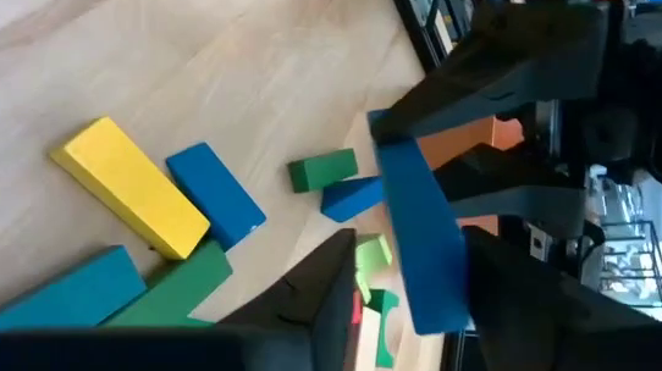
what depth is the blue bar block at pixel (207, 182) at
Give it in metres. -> 0.223
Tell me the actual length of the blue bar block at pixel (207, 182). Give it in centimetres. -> 5.9
